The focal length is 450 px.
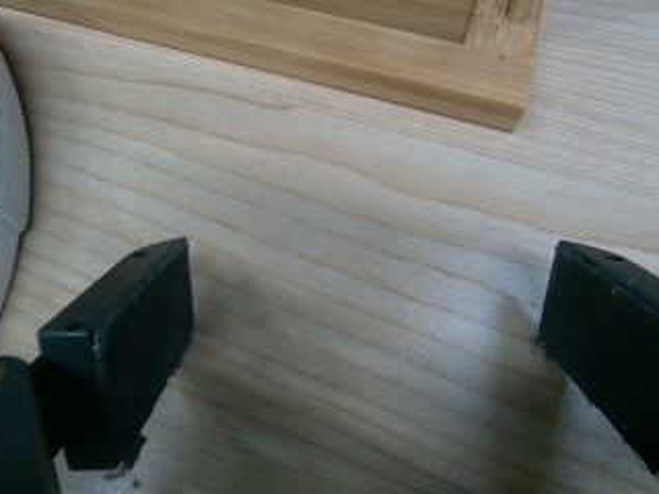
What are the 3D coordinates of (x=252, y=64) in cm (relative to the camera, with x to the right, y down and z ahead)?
(-2.5, -5.8, 14.1)

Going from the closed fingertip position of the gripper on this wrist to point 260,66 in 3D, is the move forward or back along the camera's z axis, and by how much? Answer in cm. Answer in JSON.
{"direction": "forward", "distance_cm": 2.9}

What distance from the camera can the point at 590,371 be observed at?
77 millimetres

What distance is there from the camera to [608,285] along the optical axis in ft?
0.238

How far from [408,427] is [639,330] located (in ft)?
0.155

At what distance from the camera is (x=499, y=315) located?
10.6cm

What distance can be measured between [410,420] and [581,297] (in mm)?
42

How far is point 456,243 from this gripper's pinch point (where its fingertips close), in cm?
2.6

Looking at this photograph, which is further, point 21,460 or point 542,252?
point 542,252

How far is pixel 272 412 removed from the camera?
0.095 m

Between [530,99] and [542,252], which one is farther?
[530,99]

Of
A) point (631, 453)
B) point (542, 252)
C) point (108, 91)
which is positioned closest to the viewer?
point (631, 453)

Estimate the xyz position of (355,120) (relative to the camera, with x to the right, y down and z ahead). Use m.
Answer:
(0.008, -0.038, 0.133)

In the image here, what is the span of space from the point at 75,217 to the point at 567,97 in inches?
5.80

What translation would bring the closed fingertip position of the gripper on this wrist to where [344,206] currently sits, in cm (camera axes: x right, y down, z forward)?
(-0.3, -1.7, 0.7)

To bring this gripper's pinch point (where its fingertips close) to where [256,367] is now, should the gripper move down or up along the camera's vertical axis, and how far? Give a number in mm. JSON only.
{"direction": "down", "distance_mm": 20}

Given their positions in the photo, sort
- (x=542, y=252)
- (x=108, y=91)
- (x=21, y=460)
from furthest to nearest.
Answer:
1. (x=108, y=91)
2. (x=542, y=252)
3. (x=21, y=460)

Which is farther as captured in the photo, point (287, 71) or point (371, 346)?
point (287, 71)

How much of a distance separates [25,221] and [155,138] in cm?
4.0

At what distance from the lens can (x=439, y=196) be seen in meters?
0.121

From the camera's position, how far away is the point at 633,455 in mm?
92

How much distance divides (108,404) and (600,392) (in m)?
0.077

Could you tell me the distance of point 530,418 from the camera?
95 millimetres

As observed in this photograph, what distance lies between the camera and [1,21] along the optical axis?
0.498 ft

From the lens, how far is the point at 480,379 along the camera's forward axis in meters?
0.099

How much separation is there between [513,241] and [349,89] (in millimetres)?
66

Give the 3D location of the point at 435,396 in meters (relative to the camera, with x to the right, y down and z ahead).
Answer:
(0.023, 0.032, 0.097)
